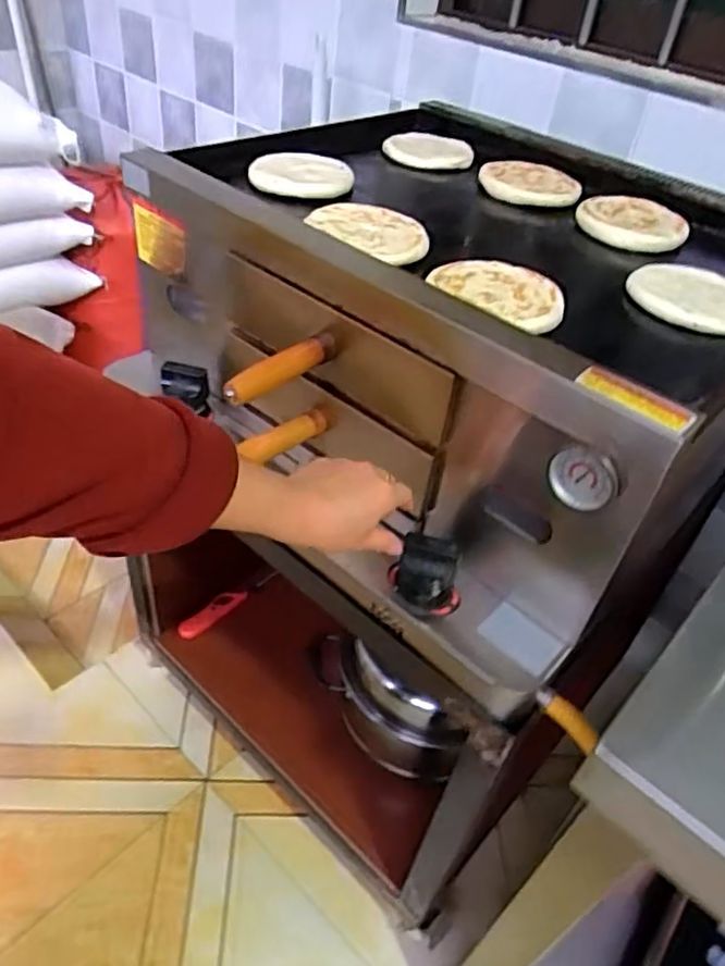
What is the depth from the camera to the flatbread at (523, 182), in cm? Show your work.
Edges: (477, 177), (582, 194)
Actual size across the view ≈ 14.1 cm
Size in the image = √((582 - 477)² + (194 - 177)²) = 106 px
Focal length ≈ 680 px
Distance = focal length · actual size / size in the image = 680 · 14.1 / 106 = 90.5 cm
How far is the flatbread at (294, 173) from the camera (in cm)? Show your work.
Edges: (247, 176), (354, 176)
Actual size across the view ≈ 13.3 cm
Size in the image = 354 - 247 = 107 px
Distance = focal length · actual size / size in the image = 680 · 13.3 / 107 = 84.5 cm
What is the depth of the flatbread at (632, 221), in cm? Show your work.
Edges: (574, 212), (689, 235)
Actual size across the view ≈ 14.3 cm
Size in the image = √((689 - 574)² + (235 - 212)²) = 117 px
Distance = focal length · actual size / size in the image = 680 · 14.3 / 117 = 83.1 cm
